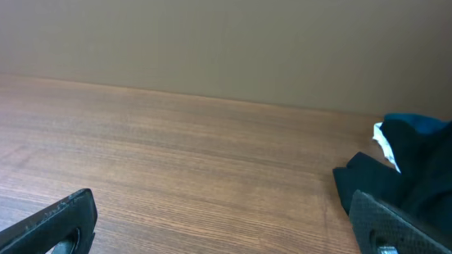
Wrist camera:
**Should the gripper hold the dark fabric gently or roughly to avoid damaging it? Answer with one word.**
Gently

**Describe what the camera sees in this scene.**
A brown wood-grain surface stretches across most of the view, with a plain greyish-beige area behind it. A dark piece of fabric with a bit of blue and white lies at the right side. The dark tips of a gripper show at the bottom corners.

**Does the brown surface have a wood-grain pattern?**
Yes, the brown surface has a wood-grain pattern.

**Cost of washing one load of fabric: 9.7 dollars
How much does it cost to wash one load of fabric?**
9.7 dollars

**distance from fingertips to the point at column 436, row 165? I need it in millimeters.**
389 mm.

